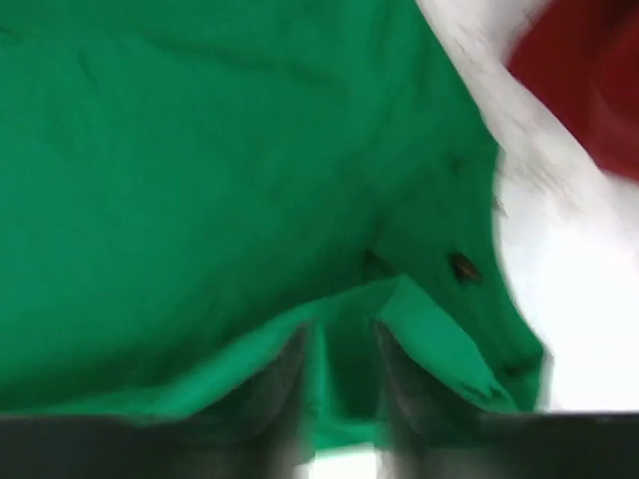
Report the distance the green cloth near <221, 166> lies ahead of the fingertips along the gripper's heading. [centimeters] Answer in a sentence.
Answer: Ignoring sideways offset, the green cloth near <221, 166> is ahead of the fingertips along the gripper's pointing direction by 13.5 centimeters.
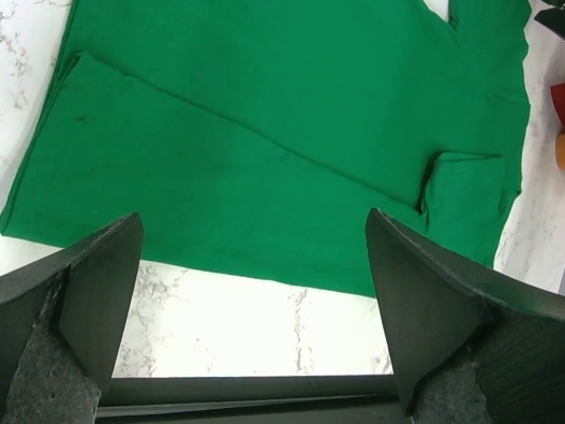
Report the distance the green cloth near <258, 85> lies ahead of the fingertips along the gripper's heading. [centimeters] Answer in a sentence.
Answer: Ignoring sideways offset, the green cloth near <258, 85> is ahead of the fingertips along the gripper's pointing direction by 19.2 centimeters.
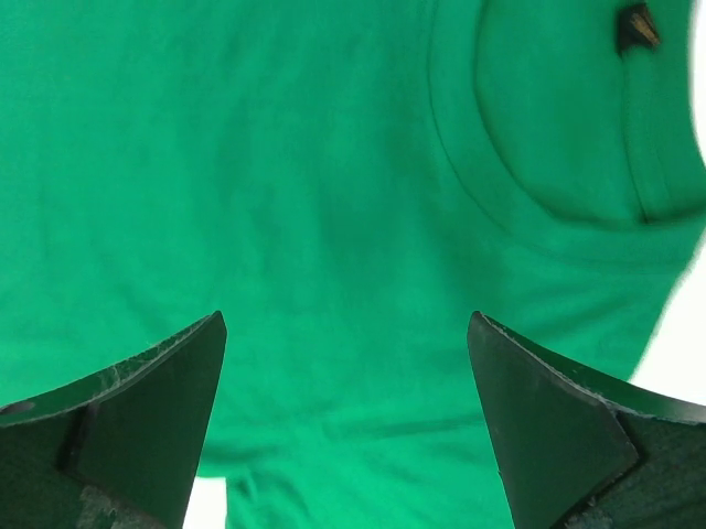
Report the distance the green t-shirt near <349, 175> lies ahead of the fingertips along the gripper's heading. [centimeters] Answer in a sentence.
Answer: Ignoring sideways offset, the green t-shirt near <349, 175> is ahead of the fingertips along the gripper's pointing direction by 8.0 centimeters.
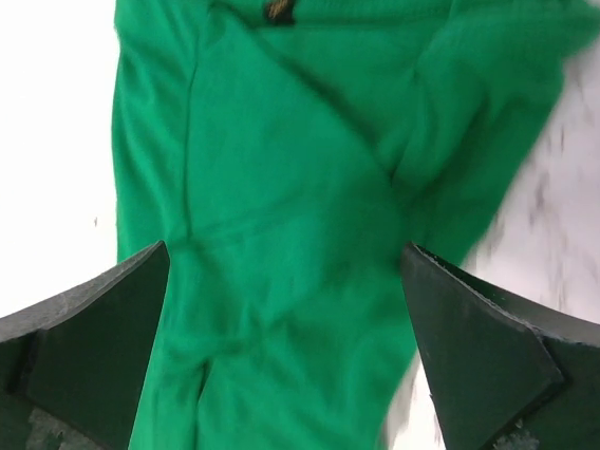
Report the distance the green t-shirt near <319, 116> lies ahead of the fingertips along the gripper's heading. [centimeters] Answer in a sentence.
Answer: Ignoring sideways offset, the green t-shirt near <319, 116> is ahead of the fingertips along the gripper's pointing direction by 6.4 centimeters.
